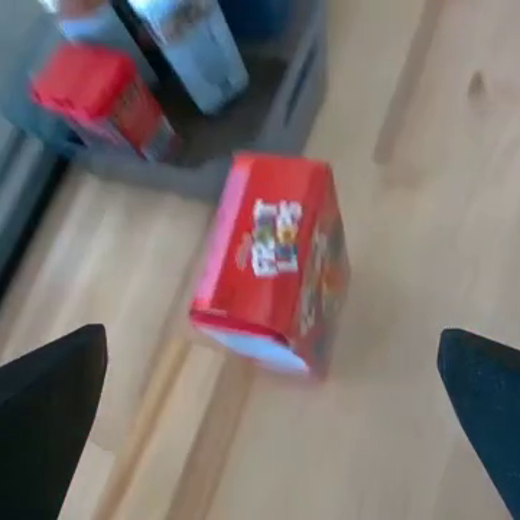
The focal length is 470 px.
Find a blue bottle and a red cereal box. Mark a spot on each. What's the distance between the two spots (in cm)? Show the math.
Blue bottle: pixel (188, 28), depth ≈ 27.2 cm
Red cereal box: pixel (88, 85), depth ≈ 27.6 cm
Difference in the image plane ≈ 6.8 cm
Depth difference = 27.6 − 27.2 = 0.4 cm
Total distance = √(difference in the image plane² + depth difference²) = √(6.8² + 0.4²) = 6.8 cm
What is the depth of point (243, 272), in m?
0.161
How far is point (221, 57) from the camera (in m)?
0.298
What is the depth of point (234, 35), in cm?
35.0
